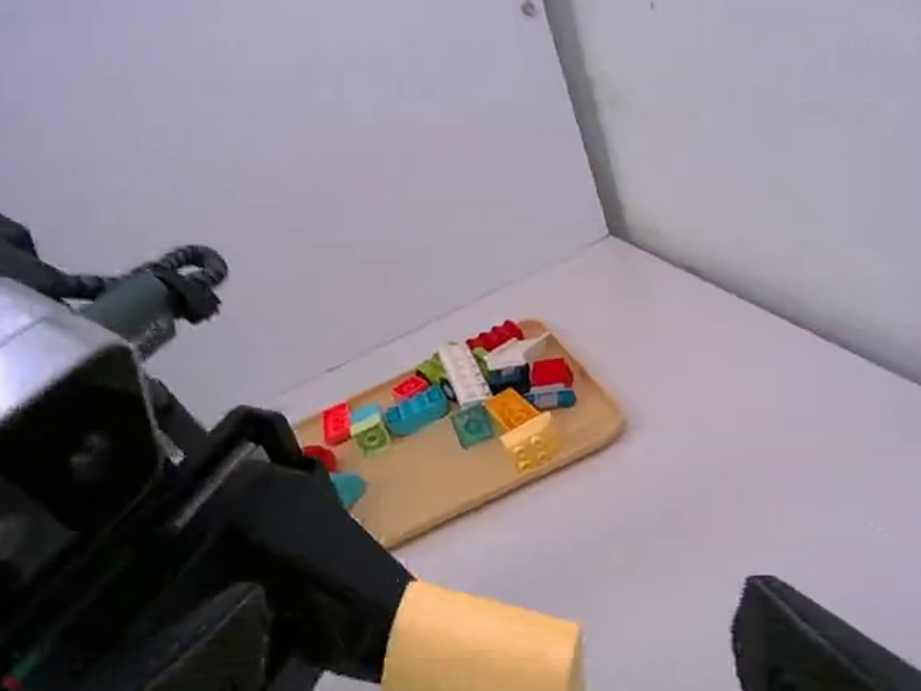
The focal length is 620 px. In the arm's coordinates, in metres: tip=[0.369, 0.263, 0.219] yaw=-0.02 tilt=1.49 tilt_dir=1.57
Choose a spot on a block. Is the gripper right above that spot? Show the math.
Block: pixel (481, 674)
Spot straight below the gripper: (523, 647)
Gap right in the image ≈ -0.008 m
Gap up in the image ≈ -0.001 m
Image right, in the arm's axes = (cos(yaw), sin(yaw)) = (cos(-0.02), sin(-0.02)) = (1.000, -0.020)
Image up, in the arm's axes = (-sin(yaw), cos(yaw)) = (0.020, 1.000)
Move = gap right × image right + gap up × image up = -0.008 × (1.000, -0.020) + (-0.001) × (0.020, 1.000) = (-0.008, -0.001) m
Target = tip + move = (0.369, 0.263) + (-0.008, -0.001) = (0.361, 0.262) m
Length of the move = √((-0.008)² + (-0.001)²) = 0.008 m
Lined up (within 0.02 m)? 0.008 < 0.02, so yes
